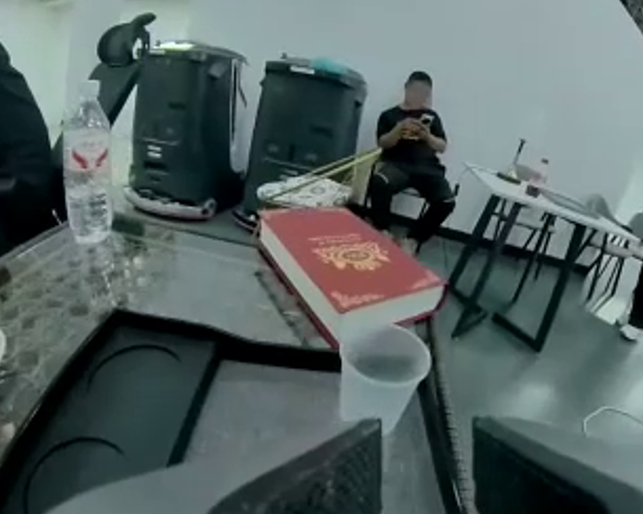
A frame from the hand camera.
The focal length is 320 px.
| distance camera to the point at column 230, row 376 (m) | 0.29 |
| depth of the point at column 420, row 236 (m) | 2.02 |
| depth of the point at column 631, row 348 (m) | 1.34 |
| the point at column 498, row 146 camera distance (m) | 2.13 |
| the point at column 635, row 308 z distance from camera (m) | 1.41 |
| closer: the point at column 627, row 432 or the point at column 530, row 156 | point at column 627, row 432 |
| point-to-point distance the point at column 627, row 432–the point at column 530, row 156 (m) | 2.08 |
